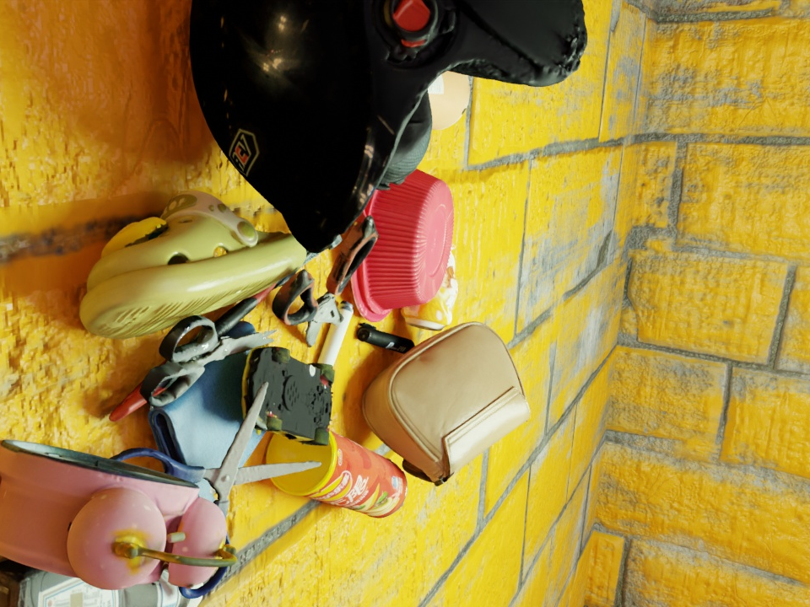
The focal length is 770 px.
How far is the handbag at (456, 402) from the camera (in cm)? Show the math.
Edges: (378, 437), (504, 343)
Physical size across the view ≈ 18.6 cm
Size in the image = √((504 − 378)² + (437 − 343)²) = 157 px
Distance from the camera = focal length × physical size / size in the image = 770 × 18.6 / 157 = 91.2 cm
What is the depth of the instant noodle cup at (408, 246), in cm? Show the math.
Edges: (415, 170), (385, 316)
Physical size across the view ≈ 16.3 cm
Size in the image = √((415 − 385)² + (316 − 170)²) = 149 px
Distance from the camera = focal length × physical size / size in the image = 770 × 16.3 / 149 = 84.2 cm
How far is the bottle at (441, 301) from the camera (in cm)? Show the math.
Edges: (455, 259), (403, 318)
Physical size across the view ≈ 9.5 cm
Size in the image = √((455 − 403)² + (318 − 259)²) = 79 px
Distance from the camera = focal length × physical size / size in the image = 770 × 9.5 / 79 = 92.6 cm
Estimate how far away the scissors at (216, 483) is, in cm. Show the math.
Edges: (116, 460), (267, 383)
Physical size across the view ≈ 12.3 cm
Size in the image = √((267 − 116)² + (460 − 383)²) = 169 px
Distance from the camera = focal length × physical size / size in the image = 770 × 12.3 / 169 = 56.0 cm
